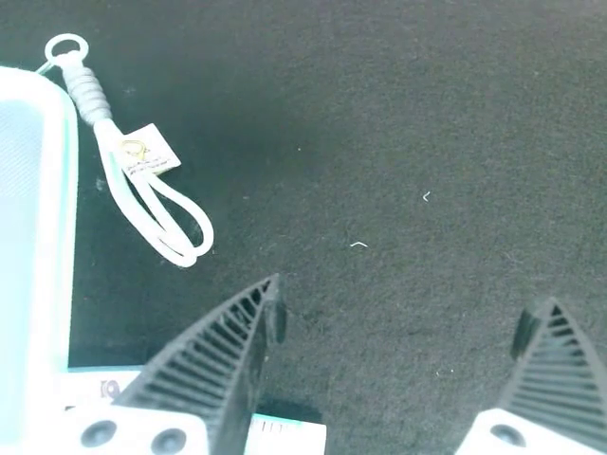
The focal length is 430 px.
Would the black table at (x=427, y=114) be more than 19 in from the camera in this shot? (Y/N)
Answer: N
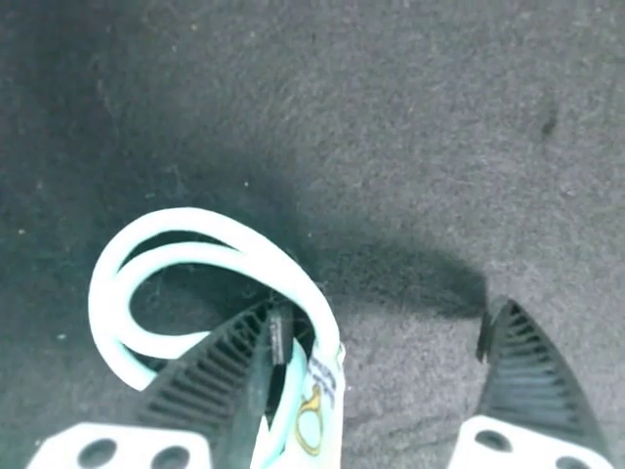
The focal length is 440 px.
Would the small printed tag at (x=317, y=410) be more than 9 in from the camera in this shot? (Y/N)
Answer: N
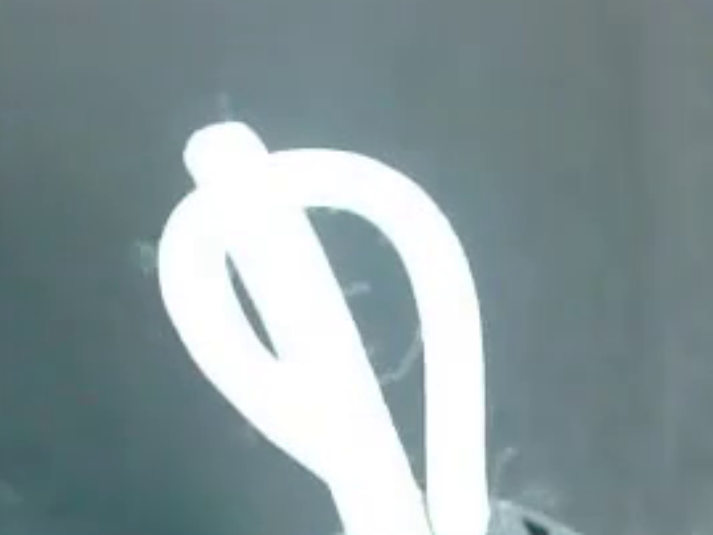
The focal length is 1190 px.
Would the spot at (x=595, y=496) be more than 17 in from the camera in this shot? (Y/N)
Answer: N
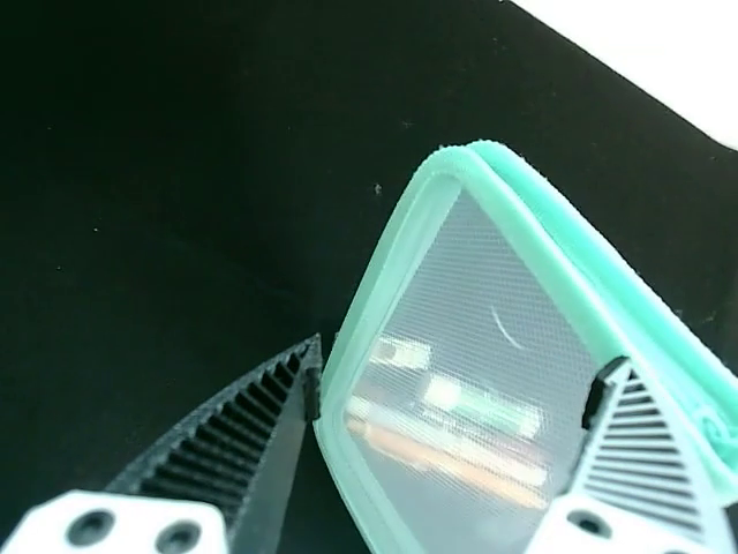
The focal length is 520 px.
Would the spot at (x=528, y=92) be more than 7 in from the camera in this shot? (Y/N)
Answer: Y
